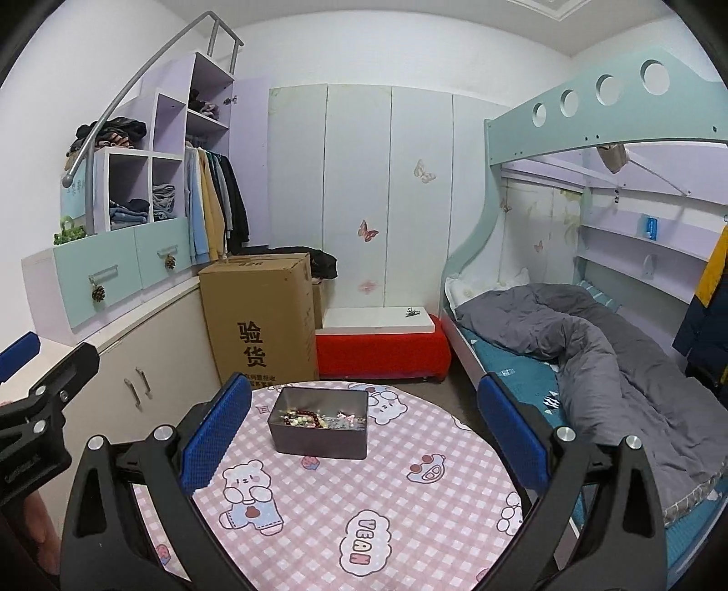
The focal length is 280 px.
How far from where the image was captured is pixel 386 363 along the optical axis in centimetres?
156.8

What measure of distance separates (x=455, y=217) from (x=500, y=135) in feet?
1.998

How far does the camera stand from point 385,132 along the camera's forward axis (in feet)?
4.883

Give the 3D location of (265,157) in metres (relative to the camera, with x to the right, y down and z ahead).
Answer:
(-0.584, -0.828, 1.462)

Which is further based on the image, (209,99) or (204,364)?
(209,99)

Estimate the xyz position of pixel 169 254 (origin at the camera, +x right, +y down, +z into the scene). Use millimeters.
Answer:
(-811, -173, 962)

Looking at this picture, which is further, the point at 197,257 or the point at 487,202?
the point at 487,202

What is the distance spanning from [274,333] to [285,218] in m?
0.839

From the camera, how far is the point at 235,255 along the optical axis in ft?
4.421

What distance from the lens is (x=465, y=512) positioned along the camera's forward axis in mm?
266

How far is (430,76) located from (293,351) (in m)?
1.809

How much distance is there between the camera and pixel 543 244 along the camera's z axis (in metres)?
1.677

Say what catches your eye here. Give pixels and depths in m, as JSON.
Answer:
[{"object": "pink checked cloth", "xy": [364, 500], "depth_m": 0.299}, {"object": "grey duvet", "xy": [592, 337], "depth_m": 0.770}, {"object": "grey metal tin", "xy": [319, 434], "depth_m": 0.356}]

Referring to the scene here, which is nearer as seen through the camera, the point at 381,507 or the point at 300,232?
the point at 381,507

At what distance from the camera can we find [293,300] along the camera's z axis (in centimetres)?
107.1

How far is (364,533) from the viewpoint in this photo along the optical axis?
0.250 meters

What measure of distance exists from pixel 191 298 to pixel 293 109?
1.265 metres

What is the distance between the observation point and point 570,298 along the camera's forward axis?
1.296m
